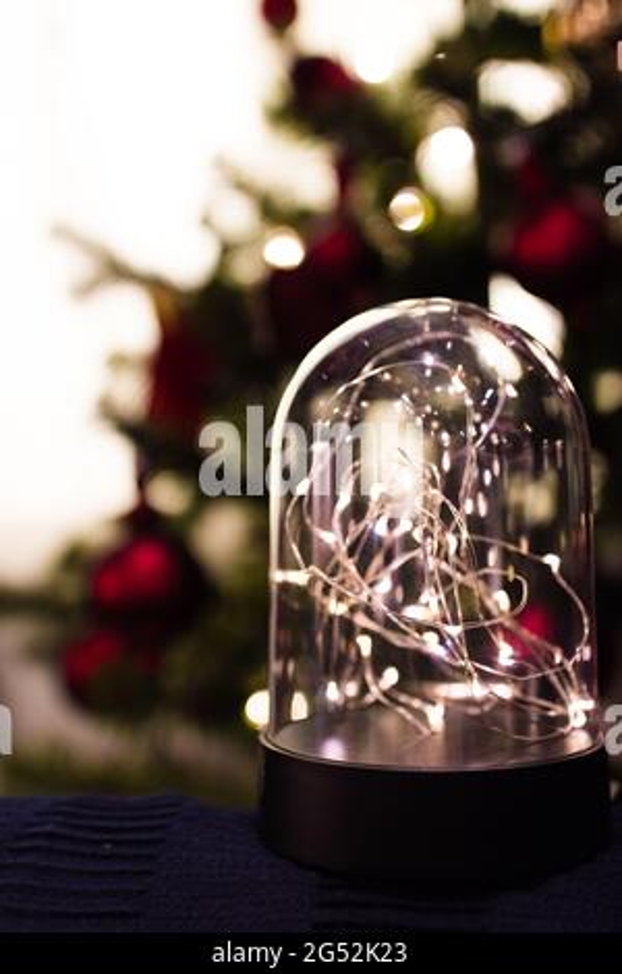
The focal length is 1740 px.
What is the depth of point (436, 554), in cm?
58.3
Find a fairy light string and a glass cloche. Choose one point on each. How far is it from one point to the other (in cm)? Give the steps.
Fairy light string: at (432, 564), depth ≈ 57.9 cm
Glass cloche: at (434, 606), depth ≈ 57.8 cm
Offset across the image ≈ 1.4 cm
Depth offset = 57.9 − 57.8 = 0.1 cm
Straight-line distance = √(offset across the image² + depth offset²) = √(1.4² + 0.1²) = 1.4 cm
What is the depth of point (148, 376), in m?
0.811
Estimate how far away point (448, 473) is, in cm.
60.2
